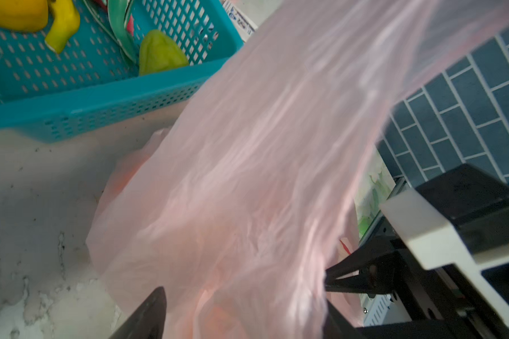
> Between the green fruit near (162, 55) and the teal basket near (15, 93), which sits closer to the robot's fingertips?
The green fruit.
> Toward the green fruit near (162, 55), how far does the banana near (66, 24) need to go in each camera direction: left/right, up/down, forward/back?
Right: 113 mm / down: 38 mm / back: 4 mm.
